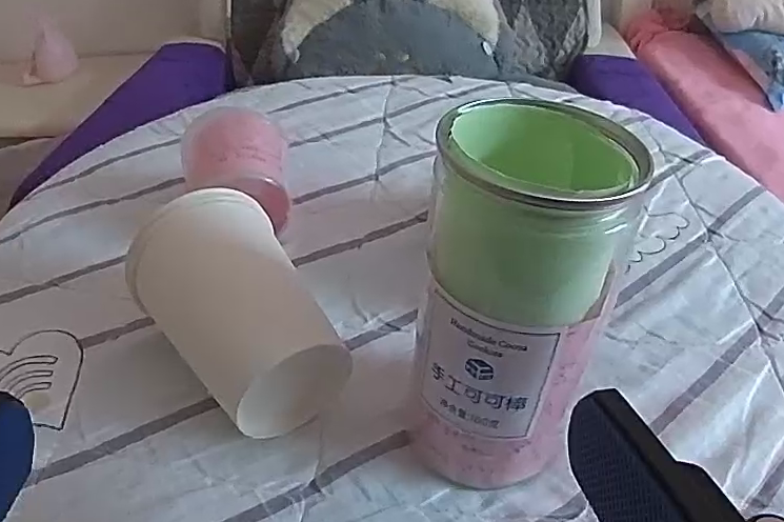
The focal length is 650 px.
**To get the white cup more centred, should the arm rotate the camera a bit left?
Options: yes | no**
yes

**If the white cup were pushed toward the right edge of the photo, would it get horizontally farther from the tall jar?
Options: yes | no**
no

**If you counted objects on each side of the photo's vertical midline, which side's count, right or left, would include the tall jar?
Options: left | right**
right

